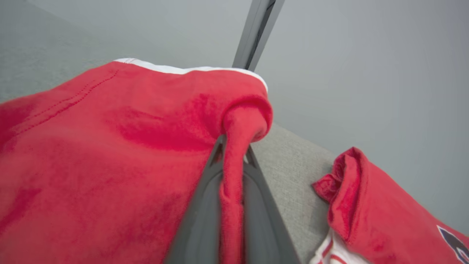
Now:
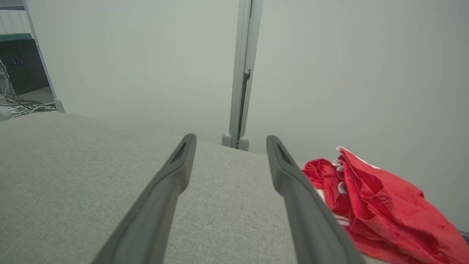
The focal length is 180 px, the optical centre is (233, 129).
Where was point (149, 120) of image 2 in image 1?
[120, 26]
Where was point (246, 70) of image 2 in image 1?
out of view
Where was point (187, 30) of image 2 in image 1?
out of view
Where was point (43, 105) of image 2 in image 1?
out of view
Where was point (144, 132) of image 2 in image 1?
[80, 33]
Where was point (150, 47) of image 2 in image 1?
out of view
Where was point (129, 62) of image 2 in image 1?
out of view
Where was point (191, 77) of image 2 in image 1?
out of view
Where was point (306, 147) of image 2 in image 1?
[318, 117]
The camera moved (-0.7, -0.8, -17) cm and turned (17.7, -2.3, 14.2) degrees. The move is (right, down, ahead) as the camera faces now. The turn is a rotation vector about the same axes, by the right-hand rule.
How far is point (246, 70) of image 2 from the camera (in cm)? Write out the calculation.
Match in image 1: out of view, so can't triangulate
Depth by eye: about 61.0 cm
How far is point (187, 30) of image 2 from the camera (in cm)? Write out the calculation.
Match in image 1: out of view, so can't triangulate
Depth by eye: about 59.9 cm
